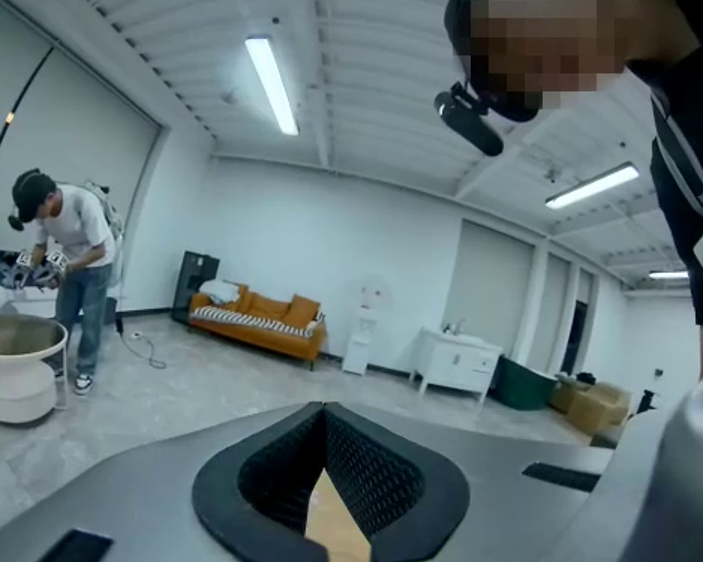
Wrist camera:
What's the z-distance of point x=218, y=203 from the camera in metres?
3.09
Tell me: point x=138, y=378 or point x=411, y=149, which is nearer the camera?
point x=138, y=378
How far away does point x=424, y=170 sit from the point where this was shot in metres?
2.97
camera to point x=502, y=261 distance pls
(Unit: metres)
3.38
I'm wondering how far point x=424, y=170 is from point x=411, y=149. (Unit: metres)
0.48
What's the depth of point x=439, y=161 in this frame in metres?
2.68
